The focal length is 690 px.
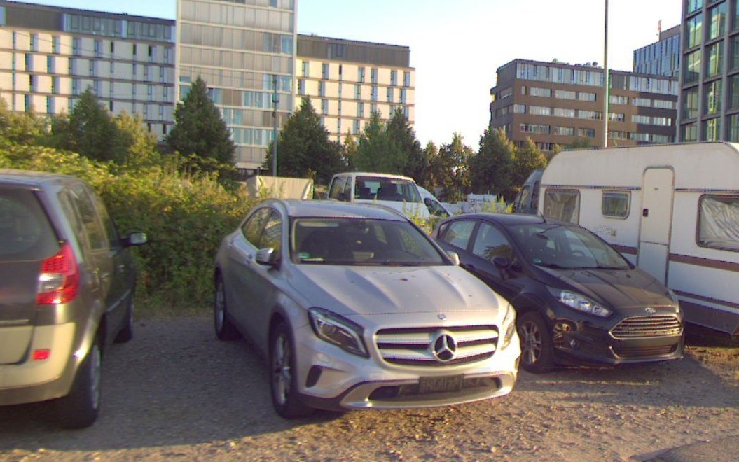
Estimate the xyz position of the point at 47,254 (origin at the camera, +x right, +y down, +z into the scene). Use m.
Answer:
(-1.92, 0.14, 4.51)

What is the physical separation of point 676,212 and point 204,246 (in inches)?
253

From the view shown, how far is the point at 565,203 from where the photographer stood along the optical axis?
35.7ft

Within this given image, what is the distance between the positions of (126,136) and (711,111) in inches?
2424

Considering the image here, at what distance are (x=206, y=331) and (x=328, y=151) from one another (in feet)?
209

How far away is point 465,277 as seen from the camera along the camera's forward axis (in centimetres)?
545

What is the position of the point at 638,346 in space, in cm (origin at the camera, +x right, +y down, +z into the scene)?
(251, 103, 614)

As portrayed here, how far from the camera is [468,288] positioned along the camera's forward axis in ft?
17.3

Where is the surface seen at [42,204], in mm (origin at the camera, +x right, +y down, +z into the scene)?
(-2007, -155, 4666)

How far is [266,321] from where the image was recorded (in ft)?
17.5

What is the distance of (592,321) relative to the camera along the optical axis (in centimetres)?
604

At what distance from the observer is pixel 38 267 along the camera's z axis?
4.49 metres

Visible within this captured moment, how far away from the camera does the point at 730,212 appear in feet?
22.5

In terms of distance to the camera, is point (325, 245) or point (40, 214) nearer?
point (40, 214)

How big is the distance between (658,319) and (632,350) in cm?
37

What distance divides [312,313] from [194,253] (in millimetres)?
5784

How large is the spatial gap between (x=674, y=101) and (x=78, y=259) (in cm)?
7220

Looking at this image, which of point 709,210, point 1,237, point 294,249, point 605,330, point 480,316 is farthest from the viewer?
point 709,210

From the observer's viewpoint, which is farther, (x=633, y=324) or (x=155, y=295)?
(x=155, y=295)

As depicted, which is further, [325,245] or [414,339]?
[325,245]

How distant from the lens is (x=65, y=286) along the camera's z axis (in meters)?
4.64

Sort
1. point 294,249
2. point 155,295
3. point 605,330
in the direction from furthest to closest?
point 155,295 → point 294,249 → point 605,330

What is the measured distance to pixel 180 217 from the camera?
10316 mm
